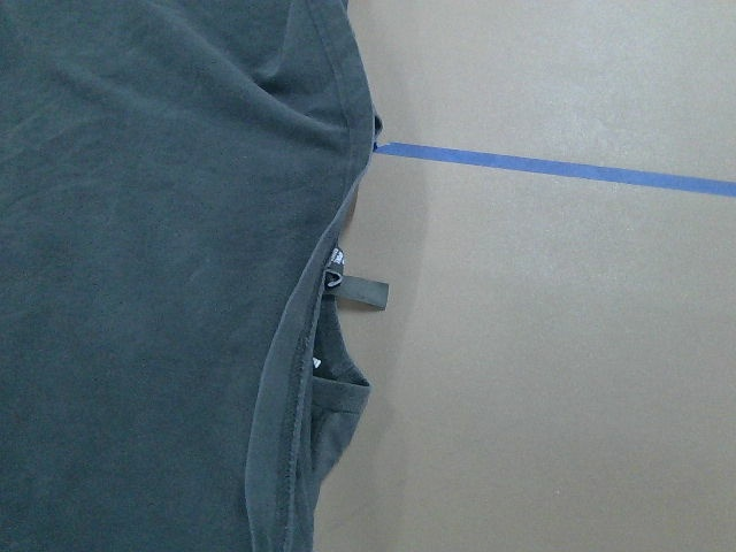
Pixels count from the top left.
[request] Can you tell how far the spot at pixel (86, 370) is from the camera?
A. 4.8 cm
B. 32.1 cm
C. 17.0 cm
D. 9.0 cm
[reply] B
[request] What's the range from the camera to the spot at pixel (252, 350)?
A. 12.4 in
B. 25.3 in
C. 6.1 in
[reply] A
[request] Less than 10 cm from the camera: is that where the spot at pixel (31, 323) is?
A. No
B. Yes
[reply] A
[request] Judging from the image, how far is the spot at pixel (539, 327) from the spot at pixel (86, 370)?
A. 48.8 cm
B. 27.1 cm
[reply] B
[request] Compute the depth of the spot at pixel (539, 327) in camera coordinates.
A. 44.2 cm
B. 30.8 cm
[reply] B
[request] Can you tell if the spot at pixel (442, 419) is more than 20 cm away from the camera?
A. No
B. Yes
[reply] B
